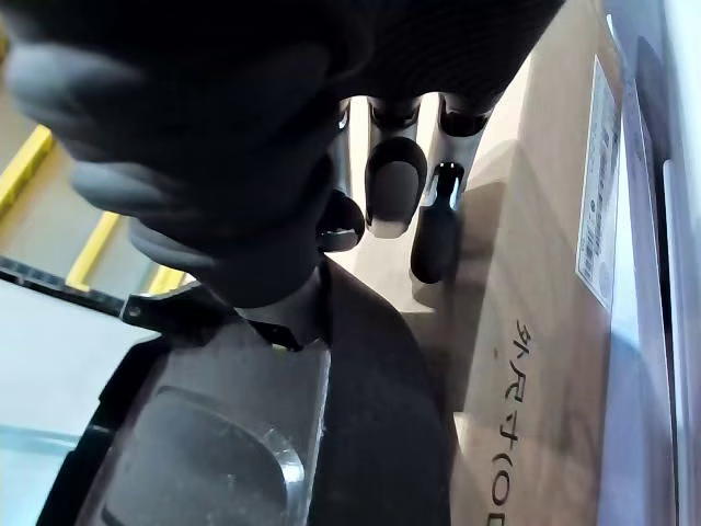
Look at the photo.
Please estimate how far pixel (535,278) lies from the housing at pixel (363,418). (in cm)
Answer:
11
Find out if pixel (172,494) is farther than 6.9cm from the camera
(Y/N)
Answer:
Y
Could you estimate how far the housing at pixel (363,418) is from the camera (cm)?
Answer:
8
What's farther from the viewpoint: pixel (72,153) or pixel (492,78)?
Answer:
pixel (492,78)
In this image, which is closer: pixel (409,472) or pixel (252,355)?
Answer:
pixel (409,472)
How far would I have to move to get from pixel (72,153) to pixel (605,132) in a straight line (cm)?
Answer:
26
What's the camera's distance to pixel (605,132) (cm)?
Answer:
20
